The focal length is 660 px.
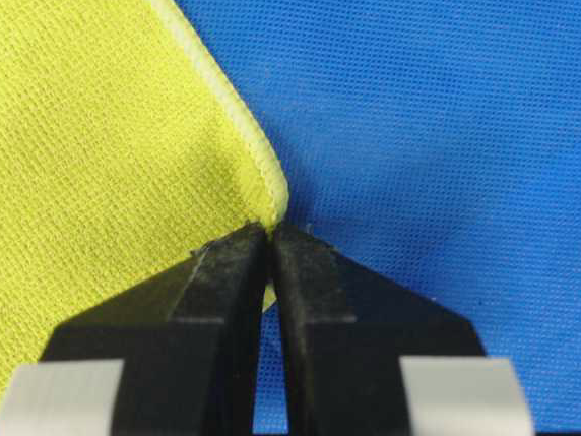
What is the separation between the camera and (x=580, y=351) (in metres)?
0.16

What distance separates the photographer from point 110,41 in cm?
17.0

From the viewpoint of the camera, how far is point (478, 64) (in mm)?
161

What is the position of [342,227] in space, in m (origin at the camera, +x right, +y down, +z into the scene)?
(0.013, 0.002, 0.159)

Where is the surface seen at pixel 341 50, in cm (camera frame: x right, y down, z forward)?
(1.2, -4.0, 15.9)

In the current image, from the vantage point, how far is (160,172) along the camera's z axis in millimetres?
168

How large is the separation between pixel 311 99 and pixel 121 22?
55 millimetres

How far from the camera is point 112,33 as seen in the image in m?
0.17

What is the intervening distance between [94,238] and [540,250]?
0.363 feet

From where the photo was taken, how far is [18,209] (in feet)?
0.55

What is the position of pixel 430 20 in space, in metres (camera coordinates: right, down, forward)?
(0.034, -0.048, 0.161)

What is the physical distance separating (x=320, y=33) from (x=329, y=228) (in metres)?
0.05

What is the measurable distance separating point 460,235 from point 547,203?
2.3 cm

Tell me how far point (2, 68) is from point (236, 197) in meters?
0.07

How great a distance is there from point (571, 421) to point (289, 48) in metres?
0.11

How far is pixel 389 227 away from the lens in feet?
0.52

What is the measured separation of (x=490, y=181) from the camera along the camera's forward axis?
161 millimetres

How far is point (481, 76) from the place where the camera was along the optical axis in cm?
16.1
